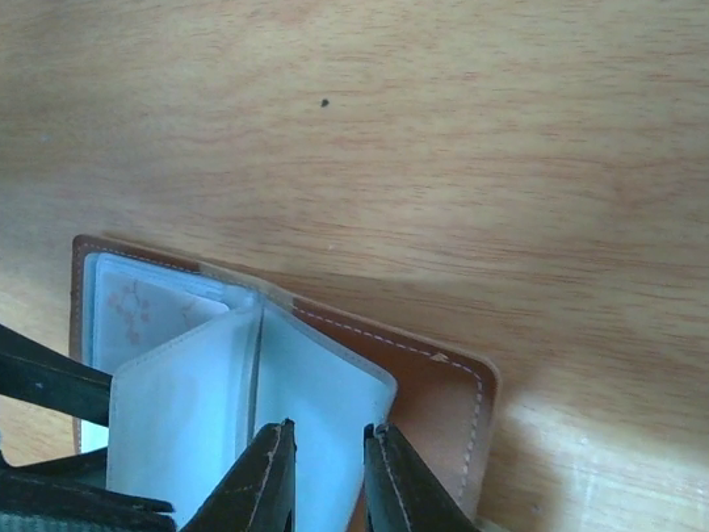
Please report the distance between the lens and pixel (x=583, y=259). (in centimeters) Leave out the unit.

11.6

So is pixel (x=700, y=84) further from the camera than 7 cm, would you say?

yes

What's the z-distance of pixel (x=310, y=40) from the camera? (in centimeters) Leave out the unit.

13.9

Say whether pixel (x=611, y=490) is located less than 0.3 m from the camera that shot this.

yes

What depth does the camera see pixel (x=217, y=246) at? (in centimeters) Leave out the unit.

16.1

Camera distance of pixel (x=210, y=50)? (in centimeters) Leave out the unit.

15.4

